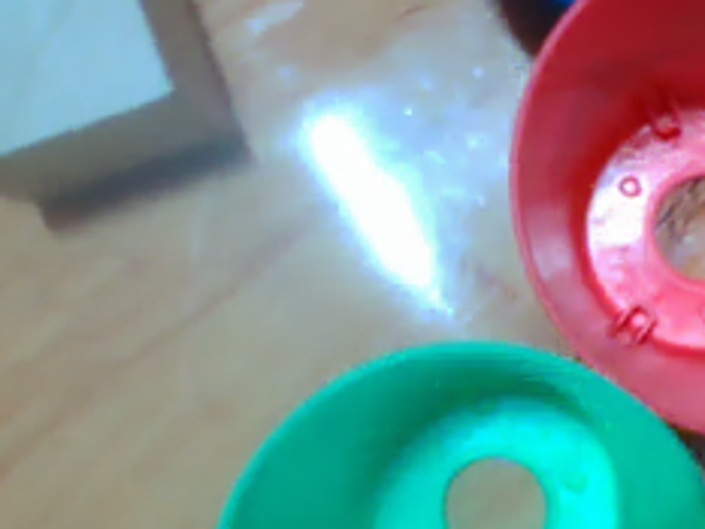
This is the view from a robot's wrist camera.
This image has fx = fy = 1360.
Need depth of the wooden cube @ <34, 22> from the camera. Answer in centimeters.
26 cm
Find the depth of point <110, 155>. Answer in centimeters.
30 cm
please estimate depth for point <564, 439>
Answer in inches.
12 in
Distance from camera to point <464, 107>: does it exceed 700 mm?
no
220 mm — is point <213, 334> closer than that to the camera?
no
